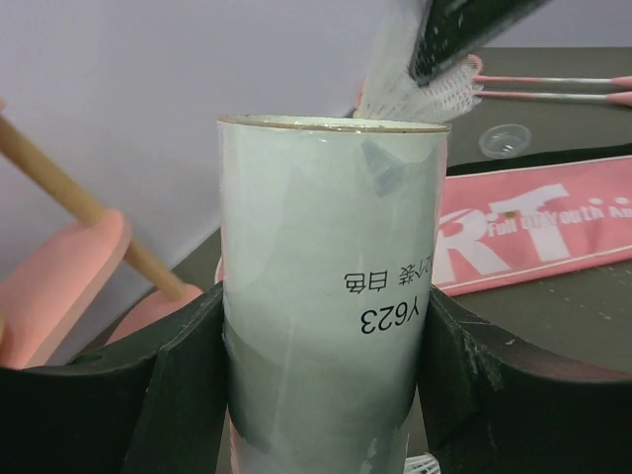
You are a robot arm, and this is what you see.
Query: Give me the range from the camera to the spot at [505, 68]. In centimetres, please. Round it.
Result: 68
Query: The spot at [36, 222] closer than the spot at [270, 111]? (Y/N)
Result: Y
Query: Which is at a greater distance from the camera, the spot at [454, 334] or the spot at [87, 434]?
Result: spot at [454, 334]
Query: i need the depth for the spot at [415, 197]
In centimetres, please. Round it.
Result: 8
Query: How far away does the spot at [420, 181] sit from the point where this was shot? In centimetres, please. Round it.
Result: 8
Query: In three-dimensional space, how far apart are the spot at [505, 68] and the spot at [36, 222]? In centimetres, please. Round it.
Result: 81
